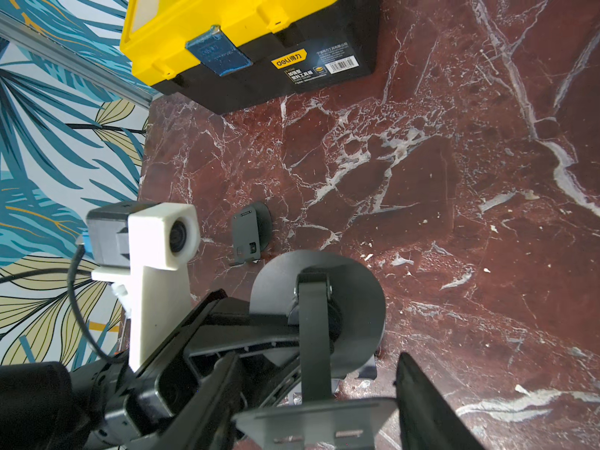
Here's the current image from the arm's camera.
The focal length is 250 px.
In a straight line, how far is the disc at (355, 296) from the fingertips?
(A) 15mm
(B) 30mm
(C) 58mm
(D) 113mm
(C)
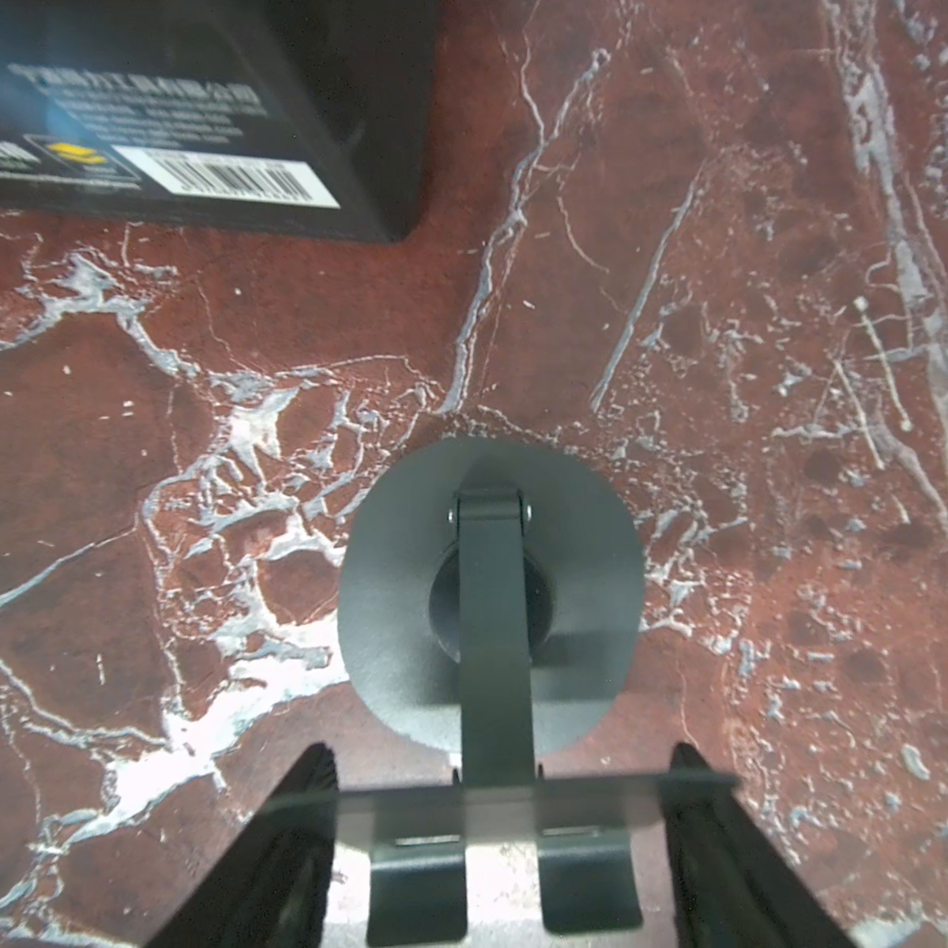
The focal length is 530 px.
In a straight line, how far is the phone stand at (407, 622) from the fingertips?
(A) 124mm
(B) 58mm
(B)
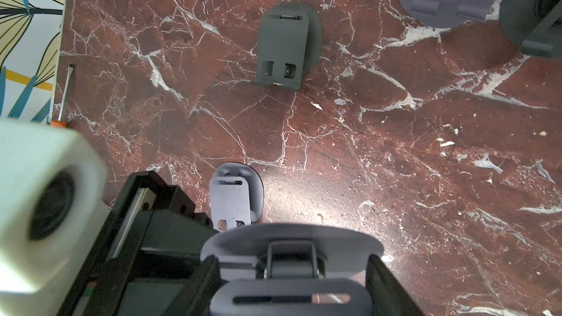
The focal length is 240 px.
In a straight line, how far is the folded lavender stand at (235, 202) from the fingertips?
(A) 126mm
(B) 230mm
(B)
